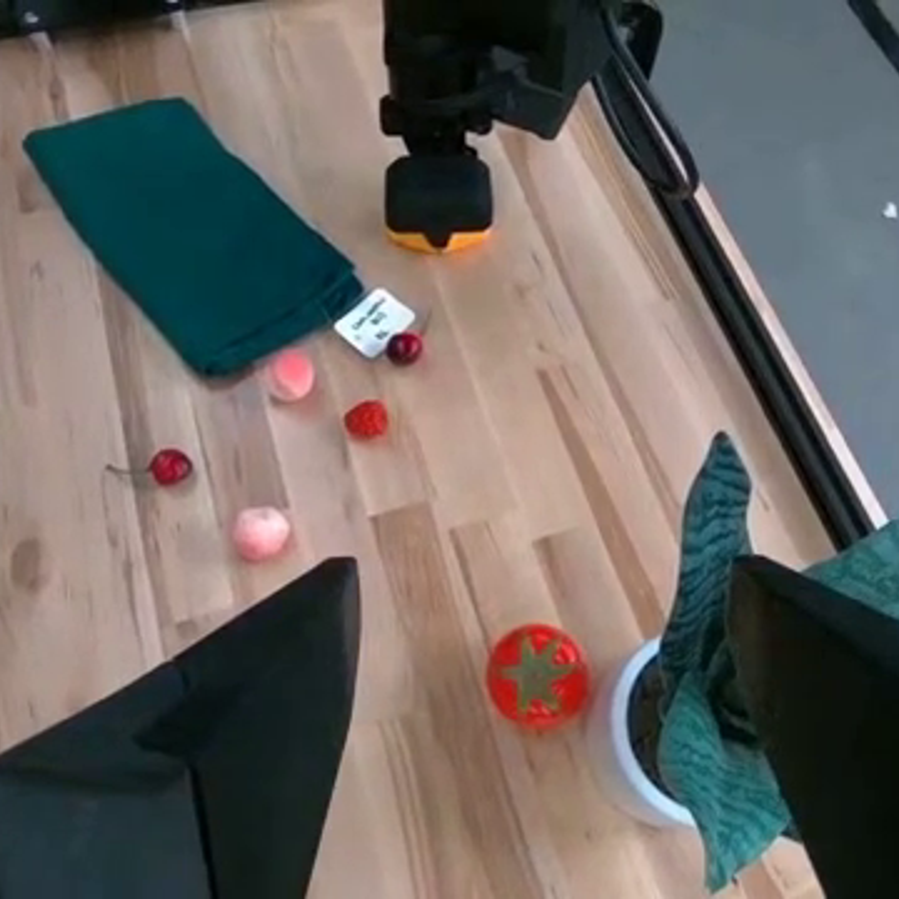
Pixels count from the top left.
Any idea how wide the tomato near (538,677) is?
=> 5.3 centimetres
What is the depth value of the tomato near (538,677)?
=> 42.2 centimetres
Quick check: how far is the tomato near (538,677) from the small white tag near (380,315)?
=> 26.6 centimetres
